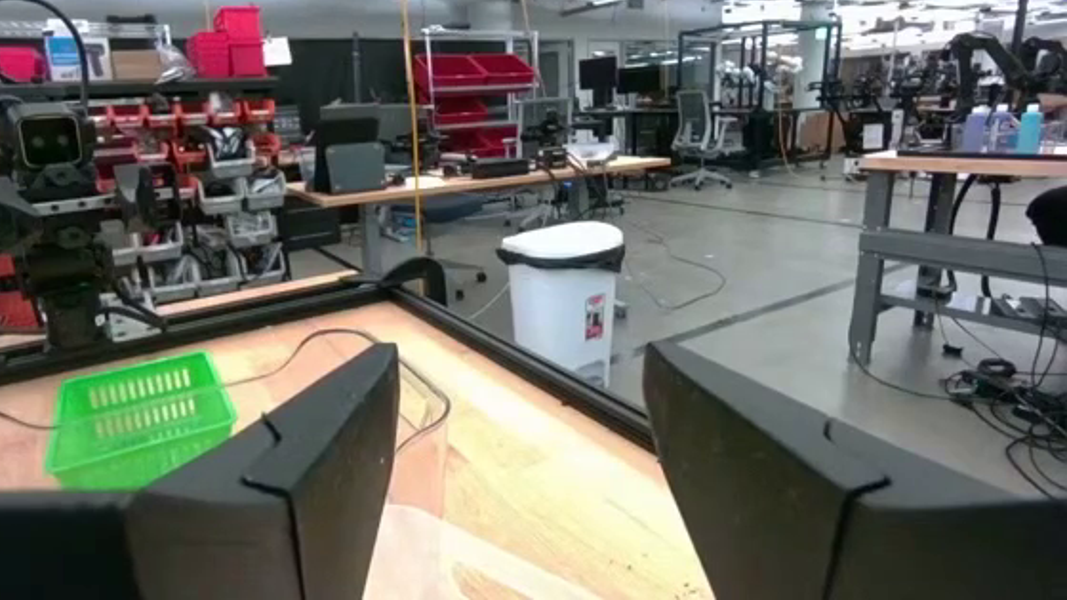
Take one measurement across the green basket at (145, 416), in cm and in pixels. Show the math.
True size: about 12.1 cm
Edge pixels: (49, 446), (231, 406)
Size in pixels = sqrt((231 - 49)^2 + (446 - 406)^2) = 186 px
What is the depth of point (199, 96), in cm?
215.3
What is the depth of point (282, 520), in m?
0.06
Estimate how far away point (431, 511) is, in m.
0.40
